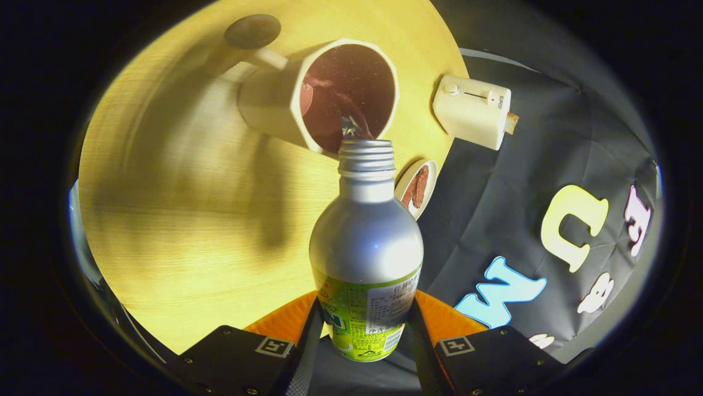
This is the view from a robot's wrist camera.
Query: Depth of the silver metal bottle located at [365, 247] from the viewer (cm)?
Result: 8 cm.
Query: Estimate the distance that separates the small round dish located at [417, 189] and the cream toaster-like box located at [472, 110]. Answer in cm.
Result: 26 cm.
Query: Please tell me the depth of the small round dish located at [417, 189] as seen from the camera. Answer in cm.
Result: 49 cm.
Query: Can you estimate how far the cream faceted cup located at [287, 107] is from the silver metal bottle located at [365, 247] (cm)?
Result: 10 cm.
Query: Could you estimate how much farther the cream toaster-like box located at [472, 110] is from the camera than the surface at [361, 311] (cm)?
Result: 22 cm.
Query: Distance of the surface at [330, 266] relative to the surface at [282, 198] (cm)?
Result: 18 cm.
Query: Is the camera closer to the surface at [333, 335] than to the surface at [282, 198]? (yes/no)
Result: Yes.
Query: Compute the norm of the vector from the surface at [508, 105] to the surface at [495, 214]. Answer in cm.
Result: 45 cm.
